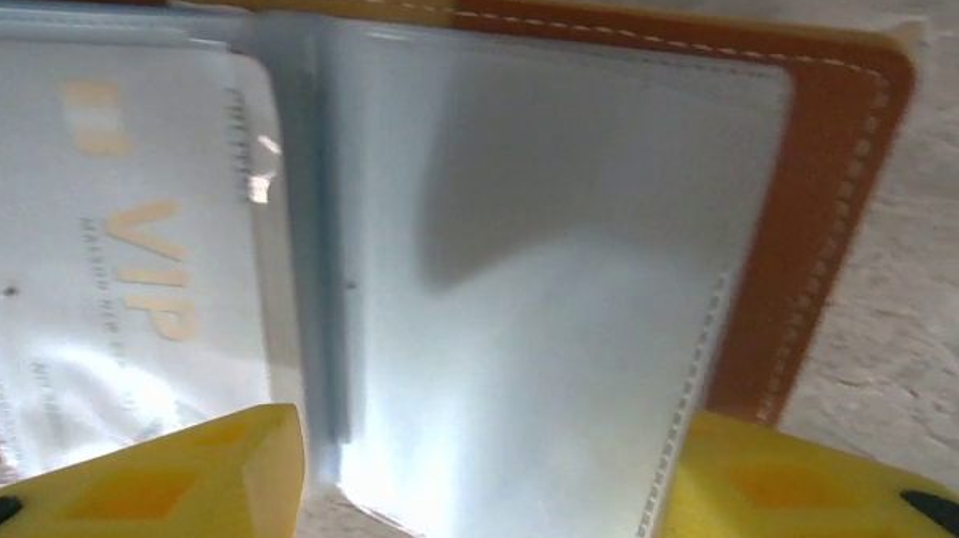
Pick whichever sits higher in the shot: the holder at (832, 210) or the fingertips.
The holder at (832, 210) is higher in the shot.
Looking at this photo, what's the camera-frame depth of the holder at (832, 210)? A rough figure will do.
I'd estimate 10 centimetres.
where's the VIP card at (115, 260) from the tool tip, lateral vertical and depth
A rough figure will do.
Travel 5 centimetres left, 2 centimetres up and 2 centimetres forward.
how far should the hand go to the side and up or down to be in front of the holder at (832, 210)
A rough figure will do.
Correction is 6 centimetres right and 3 centimetres up.
